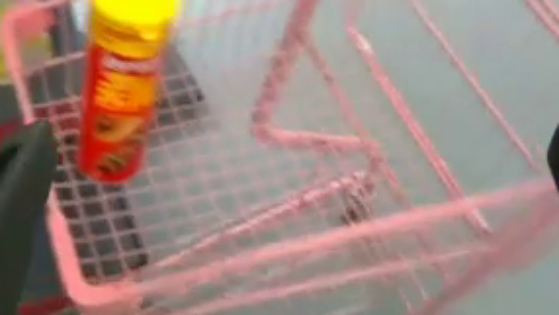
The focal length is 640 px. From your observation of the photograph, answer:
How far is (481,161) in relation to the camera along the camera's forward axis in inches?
58.58

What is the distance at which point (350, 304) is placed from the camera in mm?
1196

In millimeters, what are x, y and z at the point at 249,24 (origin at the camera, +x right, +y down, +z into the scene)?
(-74, -324, 1593)

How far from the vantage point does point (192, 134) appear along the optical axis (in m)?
1.423

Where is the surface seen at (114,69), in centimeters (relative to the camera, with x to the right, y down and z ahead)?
(-12.8, -6.7, 49.7)

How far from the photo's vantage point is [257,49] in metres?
1.582

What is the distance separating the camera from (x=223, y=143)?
1.438 meters

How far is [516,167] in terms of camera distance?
1.474 m

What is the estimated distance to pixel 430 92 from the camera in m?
1.568

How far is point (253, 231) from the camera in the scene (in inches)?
46.52

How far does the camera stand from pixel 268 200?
1.327m
